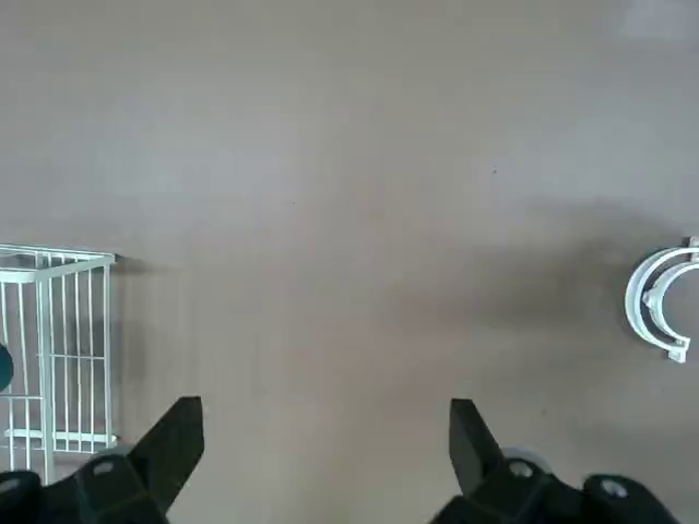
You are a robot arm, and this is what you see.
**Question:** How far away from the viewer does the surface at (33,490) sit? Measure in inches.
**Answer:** 3.6 inches

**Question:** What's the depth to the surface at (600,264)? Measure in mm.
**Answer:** 643 millimetres

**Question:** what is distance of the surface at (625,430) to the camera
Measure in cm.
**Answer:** 67.8 centimetres

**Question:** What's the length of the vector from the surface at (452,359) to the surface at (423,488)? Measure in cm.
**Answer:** 22.3 centimetres

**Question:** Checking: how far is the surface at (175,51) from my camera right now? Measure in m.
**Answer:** 0.599 metres

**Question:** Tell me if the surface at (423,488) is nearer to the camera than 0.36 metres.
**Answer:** no

